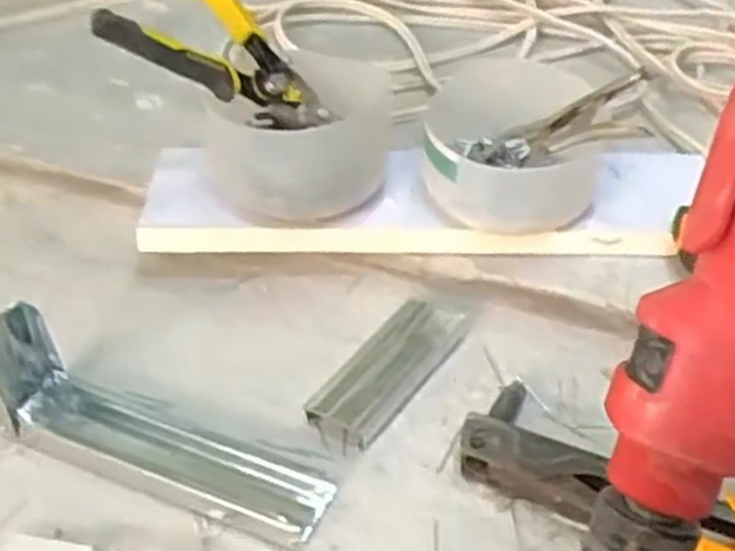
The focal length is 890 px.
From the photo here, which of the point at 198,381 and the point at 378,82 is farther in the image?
the point at 378,82

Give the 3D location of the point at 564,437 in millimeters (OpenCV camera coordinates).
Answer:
(139, 115, 629)

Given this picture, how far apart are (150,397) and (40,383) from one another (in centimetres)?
7.3

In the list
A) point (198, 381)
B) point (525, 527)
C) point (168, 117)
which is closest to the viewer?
point (525, 527)

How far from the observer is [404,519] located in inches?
22.71

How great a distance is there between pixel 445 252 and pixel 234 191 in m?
0.173

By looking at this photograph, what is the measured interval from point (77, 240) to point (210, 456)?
254 mm

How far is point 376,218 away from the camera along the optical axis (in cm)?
71.7

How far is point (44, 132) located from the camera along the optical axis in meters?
0.844

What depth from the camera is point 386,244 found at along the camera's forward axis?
2.348ft

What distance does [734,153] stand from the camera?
0.305 meters

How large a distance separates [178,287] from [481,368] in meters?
0.252

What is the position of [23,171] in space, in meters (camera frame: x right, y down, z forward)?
(-0.301, -0.091, 0.803)

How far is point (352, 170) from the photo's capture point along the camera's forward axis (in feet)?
2.223

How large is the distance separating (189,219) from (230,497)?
0.226 metres

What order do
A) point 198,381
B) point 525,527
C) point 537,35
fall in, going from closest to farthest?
point 525,527 → point 198,381 → point 537,35

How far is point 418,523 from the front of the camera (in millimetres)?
575

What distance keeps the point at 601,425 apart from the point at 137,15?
687 mm

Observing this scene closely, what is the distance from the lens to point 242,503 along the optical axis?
585 mm

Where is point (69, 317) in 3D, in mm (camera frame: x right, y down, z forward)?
(-226, 32, 697)

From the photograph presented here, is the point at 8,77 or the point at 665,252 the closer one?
the point at 665,252

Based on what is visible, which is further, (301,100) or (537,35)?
(537,35)

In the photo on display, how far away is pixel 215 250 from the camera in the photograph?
2.334 ft
